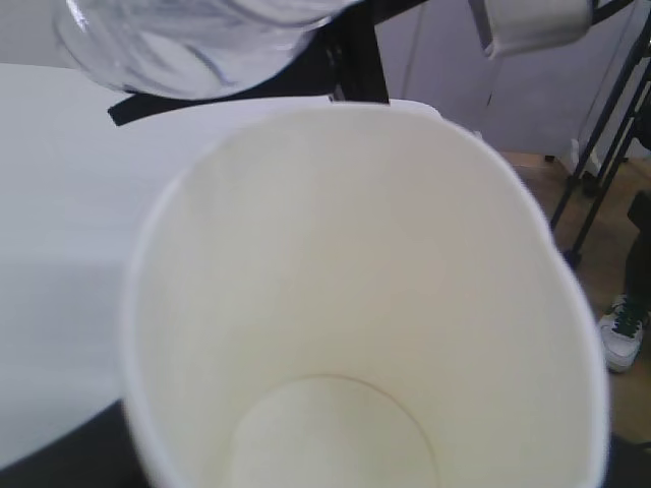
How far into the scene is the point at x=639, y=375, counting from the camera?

The distance between the lens and the point at x=639, y=375 is 1.24 m.

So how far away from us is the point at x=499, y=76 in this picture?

In camera coordinates, the point at x=499, y=76 has a depth of 1.73 m.

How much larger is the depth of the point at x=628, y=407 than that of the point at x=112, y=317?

From the viewpoint, the point at x=628, y=407 is farther than the point at x=112, y=317 by approximately 0.91 m.

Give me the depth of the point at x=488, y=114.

From the lens, the point at x=488, y=114 is about 1.82 m away.

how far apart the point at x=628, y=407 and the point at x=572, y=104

The straight-line distance between the point at x=628, y=407 and the point at x=572, y=104 is 1.11 m.

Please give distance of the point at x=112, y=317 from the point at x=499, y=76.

Taking depth into account, the point at x=112, y=317 and the point at x=499, y=76 are 1.73 m apart.

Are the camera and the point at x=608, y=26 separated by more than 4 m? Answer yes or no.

no

